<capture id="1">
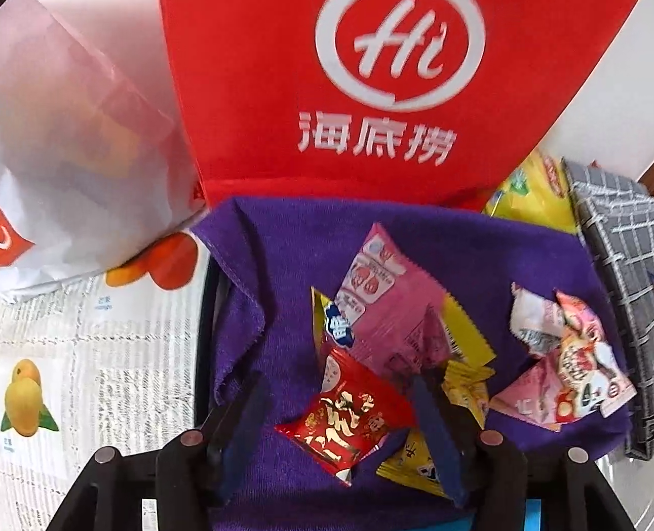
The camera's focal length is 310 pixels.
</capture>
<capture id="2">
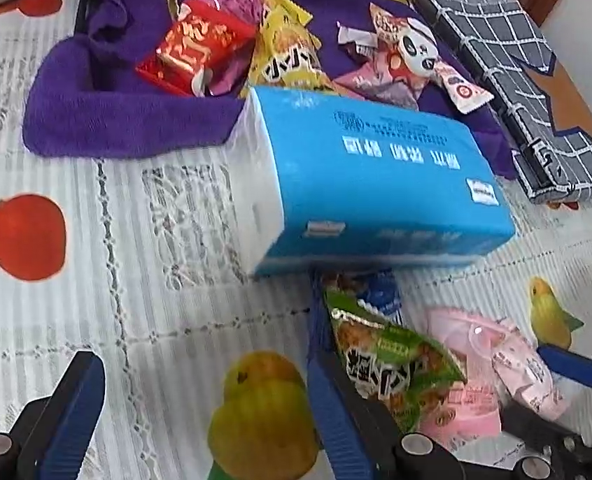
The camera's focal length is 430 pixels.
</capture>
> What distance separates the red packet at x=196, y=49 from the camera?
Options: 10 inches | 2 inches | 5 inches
10 inches
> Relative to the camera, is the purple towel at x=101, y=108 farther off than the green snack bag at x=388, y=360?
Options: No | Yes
Yes
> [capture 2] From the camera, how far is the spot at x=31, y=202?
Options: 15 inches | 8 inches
8 inches
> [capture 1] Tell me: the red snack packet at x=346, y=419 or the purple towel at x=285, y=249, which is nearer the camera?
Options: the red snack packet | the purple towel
the red snack packet
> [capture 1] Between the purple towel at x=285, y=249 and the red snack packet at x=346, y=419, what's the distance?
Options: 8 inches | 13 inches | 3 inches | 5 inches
5 inches
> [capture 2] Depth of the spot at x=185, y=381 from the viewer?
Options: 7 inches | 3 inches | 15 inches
7 inches
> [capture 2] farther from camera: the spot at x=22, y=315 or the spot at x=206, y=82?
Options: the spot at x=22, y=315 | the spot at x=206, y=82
the spot at x=206, y=82
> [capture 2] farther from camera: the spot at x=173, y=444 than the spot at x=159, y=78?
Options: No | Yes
No
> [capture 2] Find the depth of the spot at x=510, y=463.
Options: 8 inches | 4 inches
8 inches
